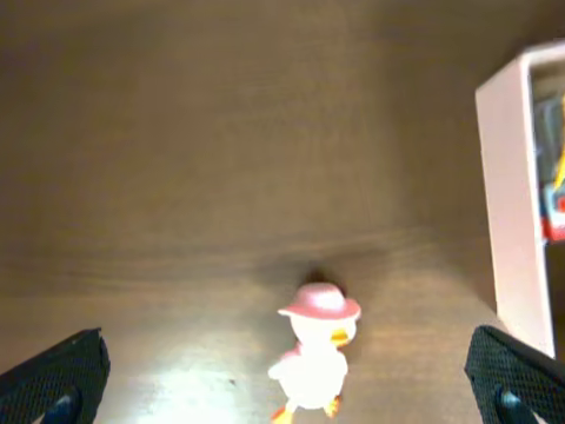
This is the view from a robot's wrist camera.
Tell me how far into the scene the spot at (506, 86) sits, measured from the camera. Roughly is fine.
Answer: Approximately 23 centimetres.
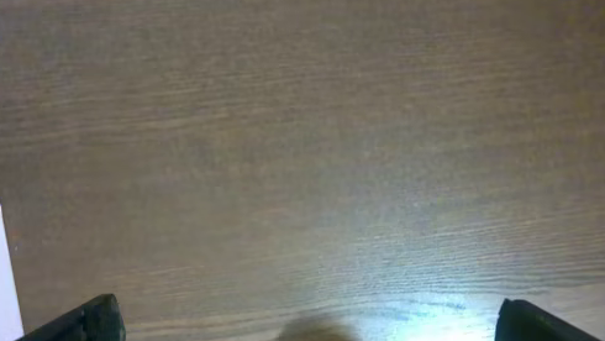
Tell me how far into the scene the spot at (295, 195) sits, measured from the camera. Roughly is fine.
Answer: Approximately 31 centimetres.
